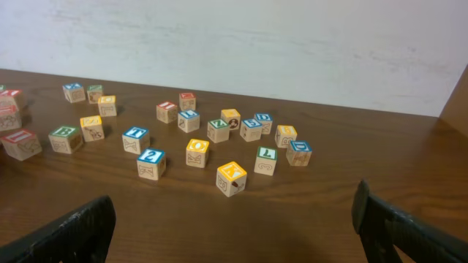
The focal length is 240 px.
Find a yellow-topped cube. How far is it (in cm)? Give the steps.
Position in the image: (197, 150)
Edges: (195, 166), (199, 140)
Size in pixels = sqrt((199 - 195)^2 + (166 - 140)^2) = 26 px
Real size: about 4.0 cm
Distance from the camera = focal length * real size / size in pixels = 240 * 4.0 / 26 = 36.9 cm
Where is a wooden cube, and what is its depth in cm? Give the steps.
Position in the image: (231, 174)
Edges: (219, 167), (242, 190)
Size in pixels = sqrt((242 - 219)^2 + (190 - 167)^2) = 33 px
Real size: about 4.6 cm
Distance from the camera = focal length * real size / size in pixels = 240 * 4.6 / 33 = 33.5 cm
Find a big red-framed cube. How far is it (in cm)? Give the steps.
Position in the image: (166, 109)
Edges: (167, 101), (167, 123)
Size in pixels = 123 - 101 = 22 px
Real size: about 4.2 cm
Distance from the camera = focal length * real size / size in pixels = 240 * 4.2 / 22 = 45.8 cm
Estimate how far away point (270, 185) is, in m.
0.344
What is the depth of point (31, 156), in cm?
34.5
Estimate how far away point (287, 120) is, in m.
0.526
